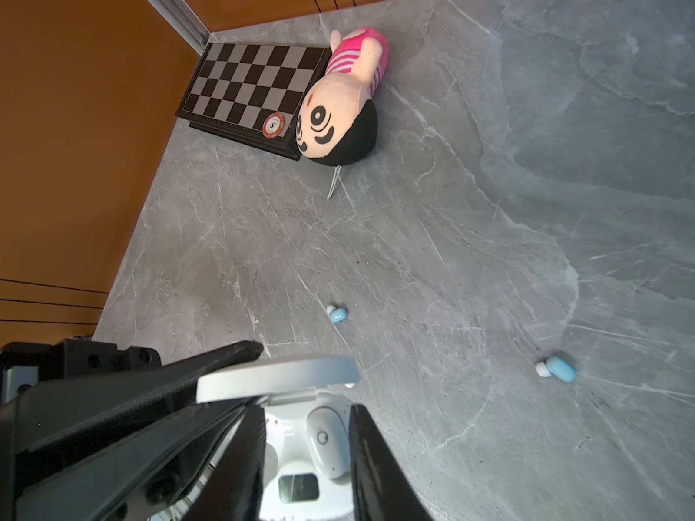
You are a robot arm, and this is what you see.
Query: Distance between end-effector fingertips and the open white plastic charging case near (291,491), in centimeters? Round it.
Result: 4 cm
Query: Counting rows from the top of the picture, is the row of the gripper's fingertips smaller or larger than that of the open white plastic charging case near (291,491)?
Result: smaller
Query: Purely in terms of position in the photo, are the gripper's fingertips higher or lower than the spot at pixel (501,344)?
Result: lower
